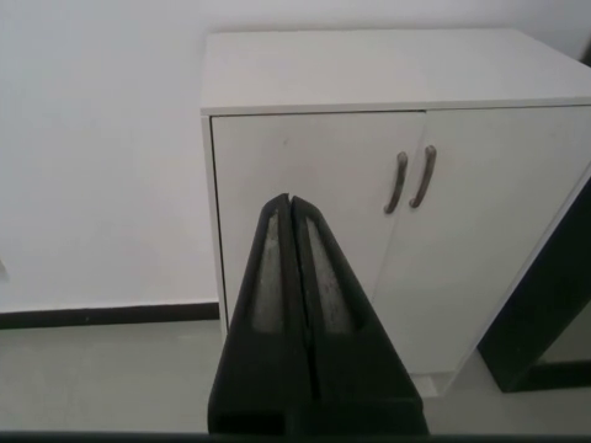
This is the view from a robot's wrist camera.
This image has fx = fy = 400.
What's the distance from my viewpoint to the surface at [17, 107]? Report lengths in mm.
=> Estimated at 609mm.
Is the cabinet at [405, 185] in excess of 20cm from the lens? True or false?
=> True.
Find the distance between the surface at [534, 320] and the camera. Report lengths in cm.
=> I'd say 82.0cm.
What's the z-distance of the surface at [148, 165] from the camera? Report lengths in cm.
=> I'd estimate 71.4cm.
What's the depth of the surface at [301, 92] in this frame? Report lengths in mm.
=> The depth is 427mm.
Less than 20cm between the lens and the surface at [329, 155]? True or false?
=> False.
